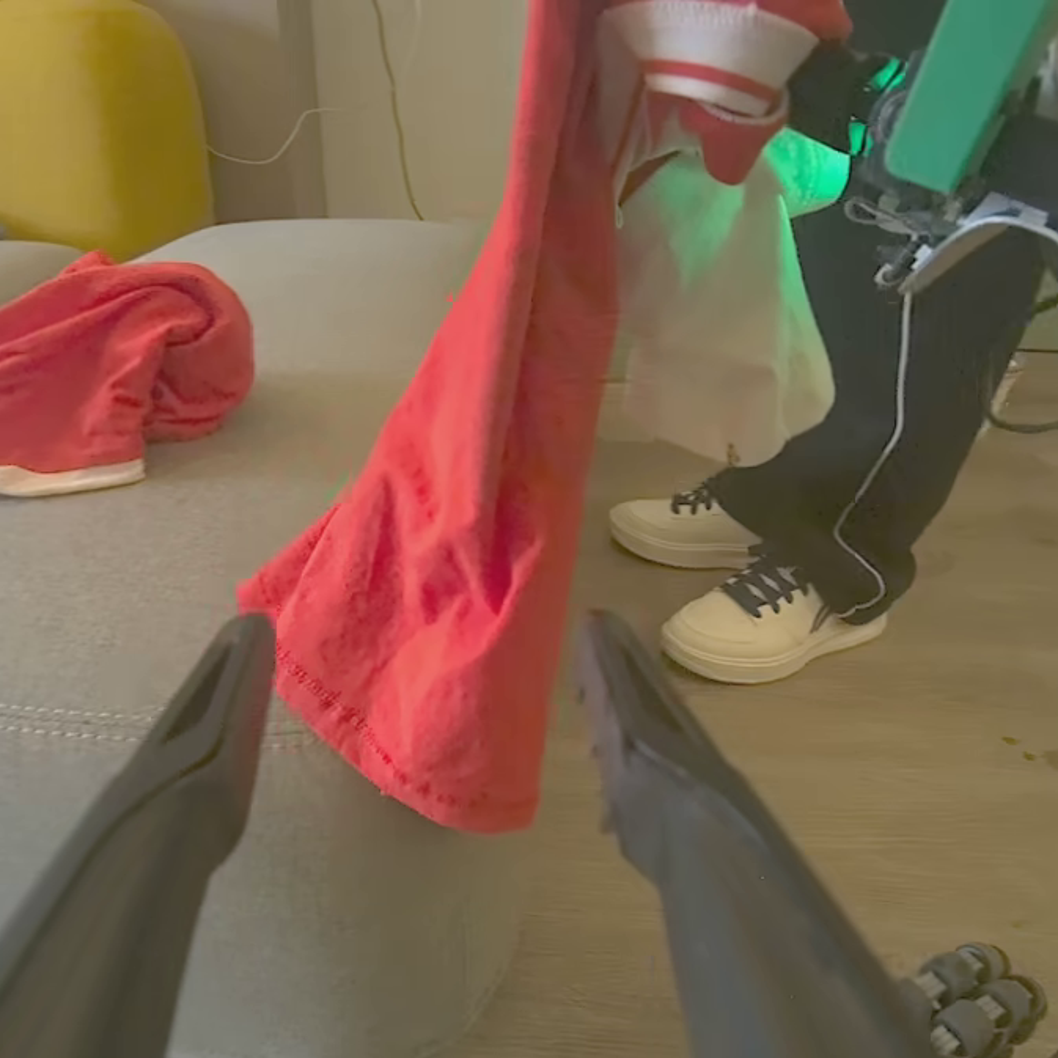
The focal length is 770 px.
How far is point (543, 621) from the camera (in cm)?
27.4
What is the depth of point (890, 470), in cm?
69.1
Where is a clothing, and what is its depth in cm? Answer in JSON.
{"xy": [840, 500], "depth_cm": 75.4}
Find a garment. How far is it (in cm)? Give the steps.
Pixel: (107, 367)
Endpoints: (27, 295), (141, 477)
Apparent size = √((141 - 27)² + (477 - 295)²) = 215 px
Real size ≈ 11.0 cm
Distance = focal length · real size / apparent size = 770 · 11.0 / 215 = 39.4 cm
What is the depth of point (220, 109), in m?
1.31
